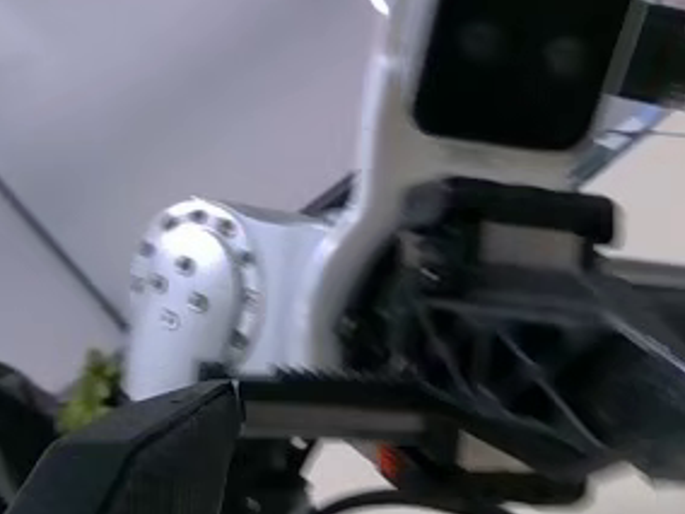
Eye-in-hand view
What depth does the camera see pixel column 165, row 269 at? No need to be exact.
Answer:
around 11 in
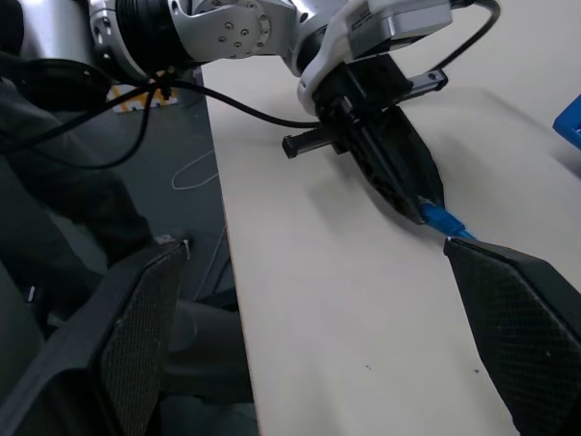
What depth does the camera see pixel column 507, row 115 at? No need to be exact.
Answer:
around 11 in
